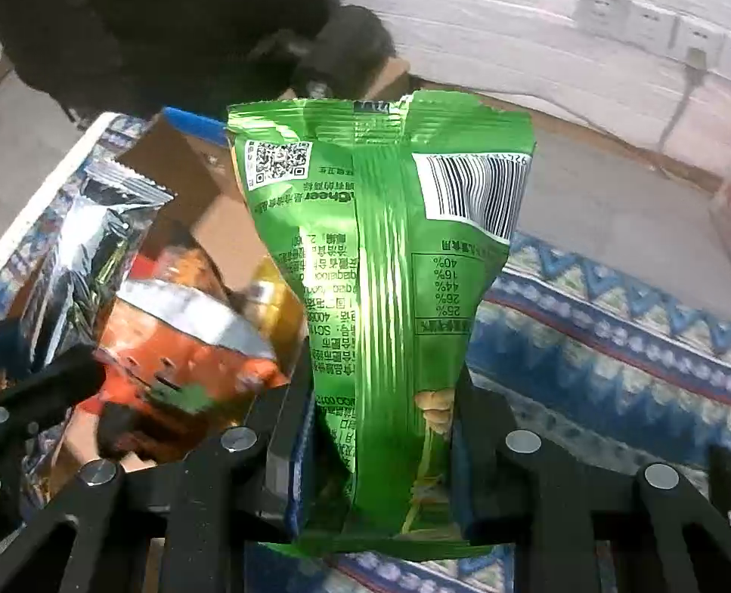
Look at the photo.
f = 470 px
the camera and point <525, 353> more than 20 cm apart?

yes

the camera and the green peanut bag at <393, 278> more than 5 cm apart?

yes

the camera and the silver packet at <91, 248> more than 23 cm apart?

no

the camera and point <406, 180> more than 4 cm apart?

yes

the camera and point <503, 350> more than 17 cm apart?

yes

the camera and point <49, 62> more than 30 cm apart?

yes

